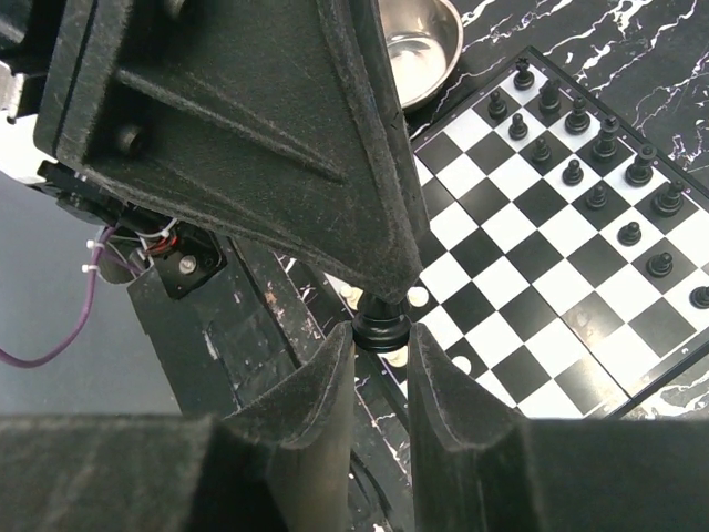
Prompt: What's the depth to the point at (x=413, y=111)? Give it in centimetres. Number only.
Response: 45

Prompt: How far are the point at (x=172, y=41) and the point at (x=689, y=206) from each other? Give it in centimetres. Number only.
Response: 36

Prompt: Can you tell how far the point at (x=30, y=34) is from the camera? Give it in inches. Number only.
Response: 4

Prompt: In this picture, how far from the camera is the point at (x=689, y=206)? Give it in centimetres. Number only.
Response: 33

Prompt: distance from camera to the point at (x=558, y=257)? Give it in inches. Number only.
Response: 14

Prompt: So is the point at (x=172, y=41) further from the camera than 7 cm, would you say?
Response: Yes

